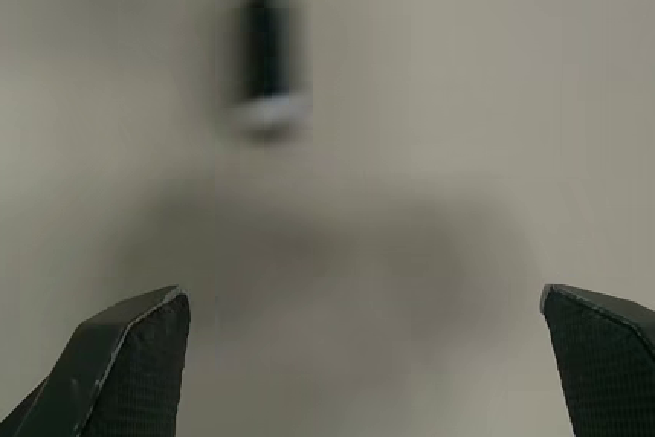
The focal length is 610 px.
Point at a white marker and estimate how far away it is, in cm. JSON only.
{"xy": [271, 92], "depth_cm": 14.0}
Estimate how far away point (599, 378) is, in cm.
8.4
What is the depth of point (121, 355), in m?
0.07
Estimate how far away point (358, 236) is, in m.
0.14
